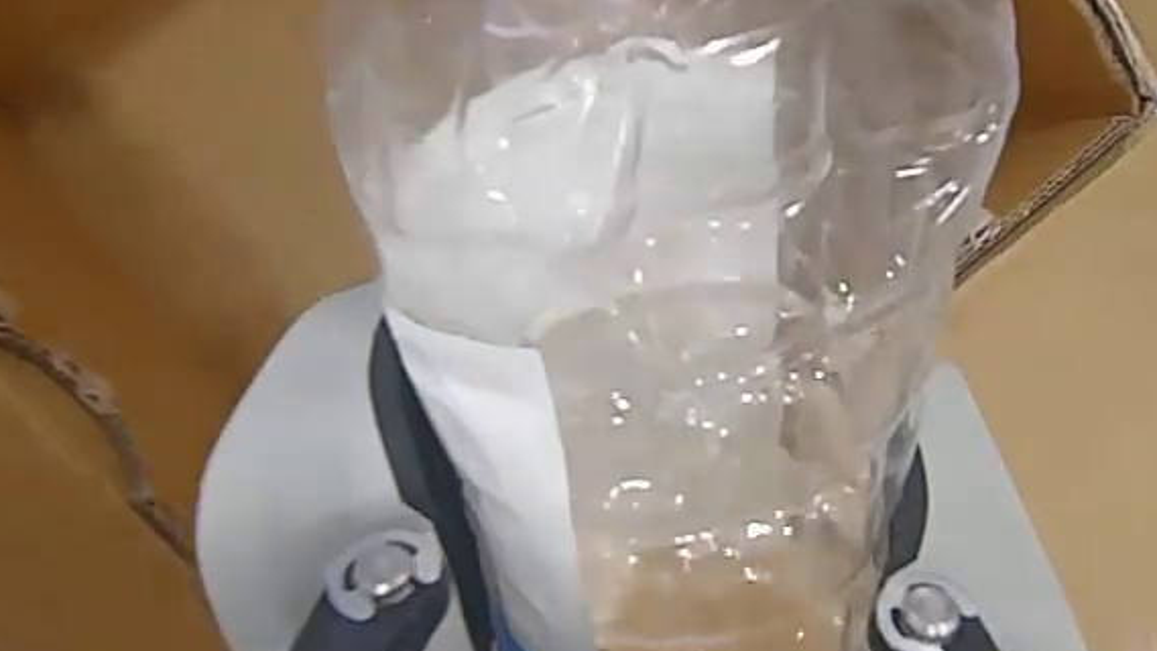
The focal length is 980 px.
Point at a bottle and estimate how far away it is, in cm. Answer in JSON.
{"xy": [676, 70], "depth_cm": 7.8}
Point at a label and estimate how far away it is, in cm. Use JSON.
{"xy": [486, 397], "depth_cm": 9.4}
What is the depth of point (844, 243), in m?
0.09
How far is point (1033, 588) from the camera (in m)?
0.10
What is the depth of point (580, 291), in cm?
8.5
